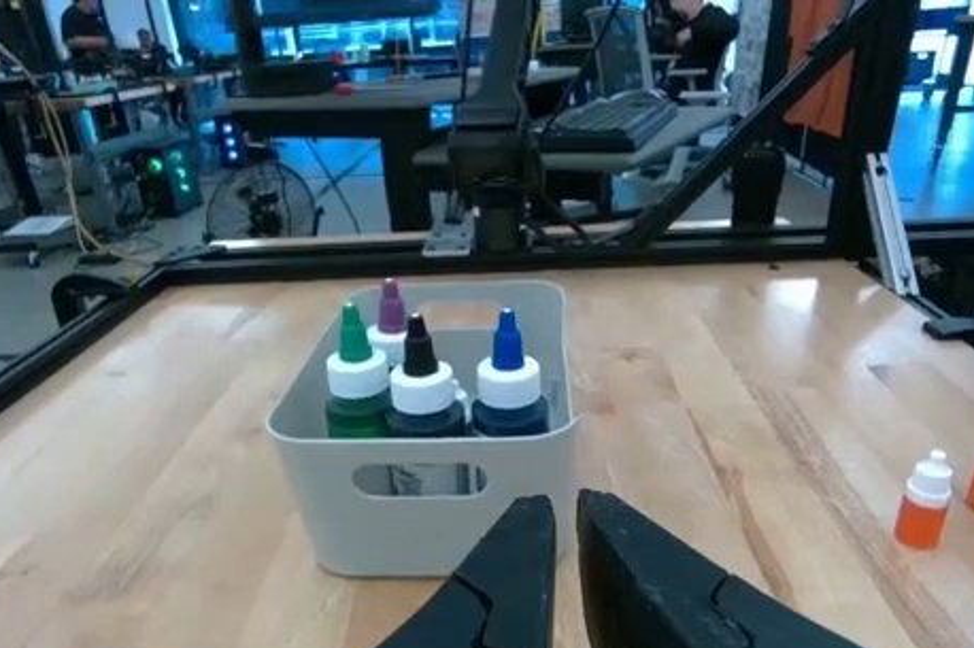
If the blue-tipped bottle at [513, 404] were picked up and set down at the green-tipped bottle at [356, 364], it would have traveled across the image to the left.
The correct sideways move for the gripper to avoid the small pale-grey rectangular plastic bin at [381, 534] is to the right.
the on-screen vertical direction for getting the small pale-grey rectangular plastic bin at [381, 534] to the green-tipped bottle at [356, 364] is up
